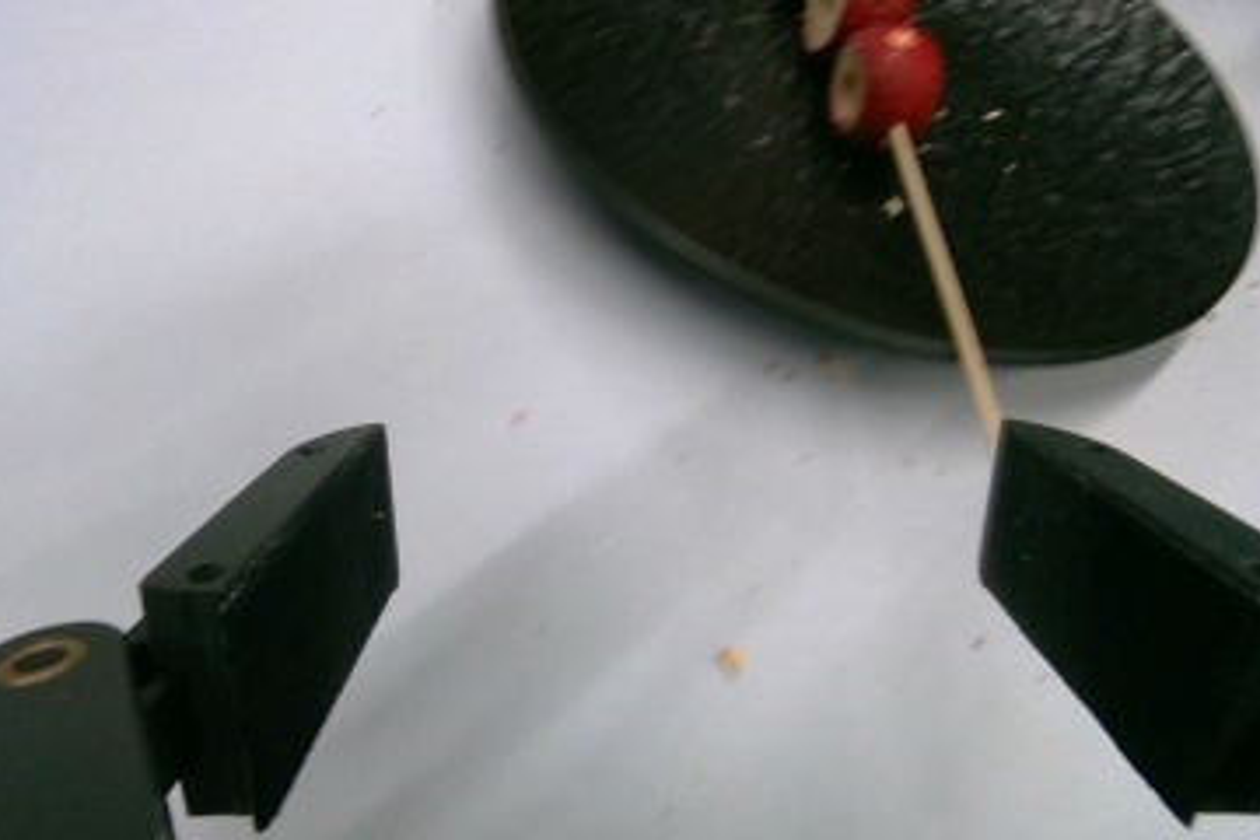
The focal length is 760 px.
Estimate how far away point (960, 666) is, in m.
0.143
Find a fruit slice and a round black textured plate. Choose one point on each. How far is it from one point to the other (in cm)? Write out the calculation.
Fruit slice: at (890, 61), depth ~ 17.6 cm
Round black textured plate: at (1086, 148), depth ~ 21.0 cm
Offset across the image ~ 6.8 cm
Depth offset = 21.0 - 17.6 = 3.4 cm
Straight-line distance = sqrt(offset across the image**2 + depth offset**2) = sqrt(6.8**2 + 3.4**2) = 7.6 cm
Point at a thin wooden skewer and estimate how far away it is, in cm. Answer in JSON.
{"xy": [911, 173], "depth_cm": 18.5}
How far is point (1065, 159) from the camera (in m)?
0.207
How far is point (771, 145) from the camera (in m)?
0.192
